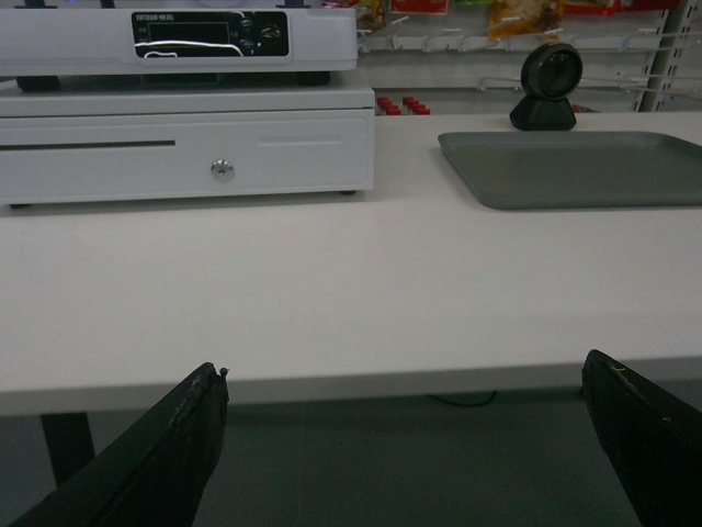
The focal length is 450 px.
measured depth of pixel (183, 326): 11.7 inches
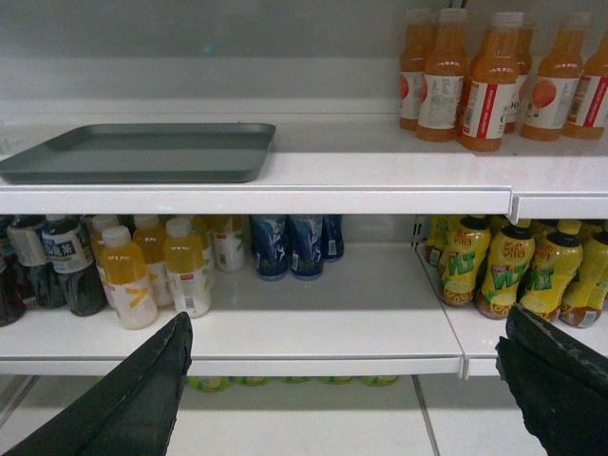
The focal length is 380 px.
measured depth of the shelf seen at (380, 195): 18.7 inches
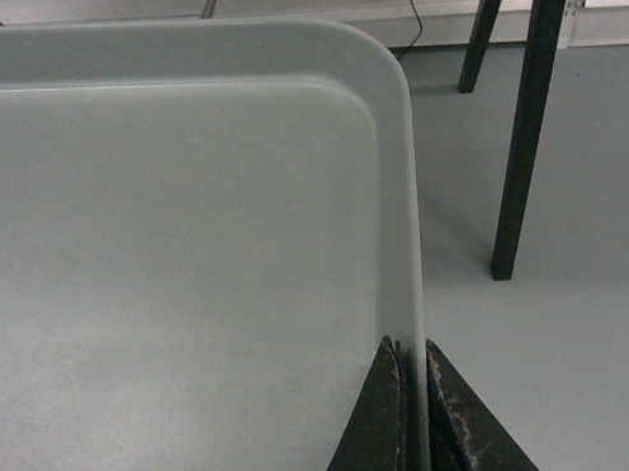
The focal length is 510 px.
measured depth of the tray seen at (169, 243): 5.1 inches
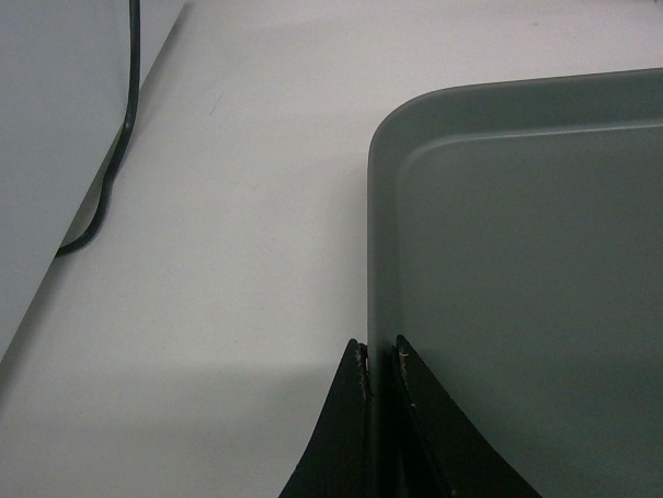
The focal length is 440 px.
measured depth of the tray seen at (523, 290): 4.6 inches
